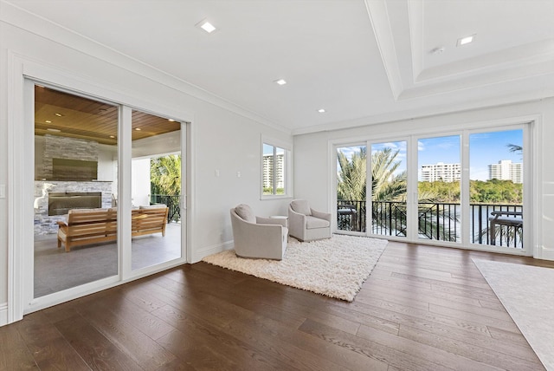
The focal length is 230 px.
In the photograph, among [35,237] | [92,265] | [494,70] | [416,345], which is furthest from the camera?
[494,70]

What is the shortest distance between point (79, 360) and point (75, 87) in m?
2.54

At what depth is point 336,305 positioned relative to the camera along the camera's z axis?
7.70 feet

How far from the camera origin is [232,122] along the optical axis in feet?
14.7

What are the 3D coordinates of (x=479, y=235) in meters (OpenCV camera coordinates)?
(3.87, 0.95, 4.38)

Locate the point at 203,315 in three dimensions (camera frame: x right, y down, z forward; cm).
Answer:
(-69, 122, 215)

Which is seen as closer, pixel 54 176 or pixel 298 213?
pixel 54 176

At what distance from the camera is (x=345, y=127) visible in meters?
5.61

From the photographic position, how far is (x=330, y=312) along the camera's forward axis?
222 cm

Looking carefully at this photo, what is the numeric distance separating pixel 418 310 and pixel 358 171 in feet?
12.6

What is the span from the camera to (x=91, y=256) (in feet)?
9.18

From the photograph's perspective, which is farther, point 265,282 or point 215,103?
point 215,103

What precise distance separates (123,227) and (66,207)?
60 cm

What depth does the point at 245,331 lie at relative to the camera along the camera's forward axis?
1920 mm

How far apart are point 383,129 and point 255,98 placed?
304 cm

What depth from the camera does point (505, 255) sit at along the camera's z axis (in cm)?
401

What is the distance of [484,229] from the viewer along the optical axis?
4.36 meters

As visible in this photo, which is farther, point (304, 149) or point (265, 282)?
point (304, 149)

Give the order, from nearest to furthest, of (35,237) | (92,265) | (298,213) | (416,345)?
1. (416,345)
2. (35,237)
3. (92,265)
4. (298,213)

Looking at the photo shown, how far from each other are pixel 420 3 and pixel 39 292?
481 cm

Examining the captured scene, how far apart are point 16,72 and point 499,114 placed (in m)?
6.74

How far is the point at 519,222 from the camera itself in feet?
13.4

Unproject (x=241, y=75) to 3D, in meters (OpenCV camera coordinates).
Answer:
(-0.50, -1.57, 3.29)
